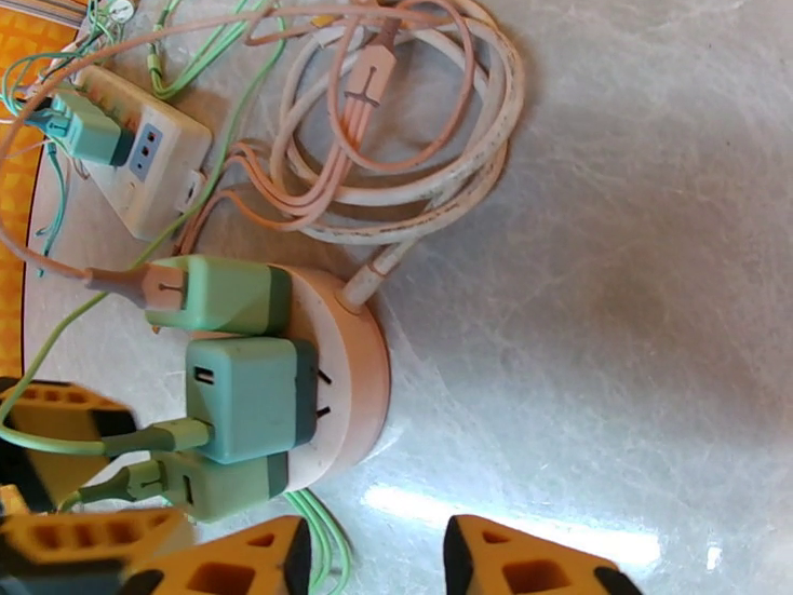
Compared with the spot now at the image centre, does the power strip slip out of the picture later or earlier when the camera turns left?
later
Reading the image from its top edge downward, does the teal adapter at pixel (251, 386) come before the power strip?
no
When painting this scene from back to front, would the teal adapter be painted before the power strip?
no
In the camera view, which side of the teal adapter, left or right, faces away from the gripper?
left
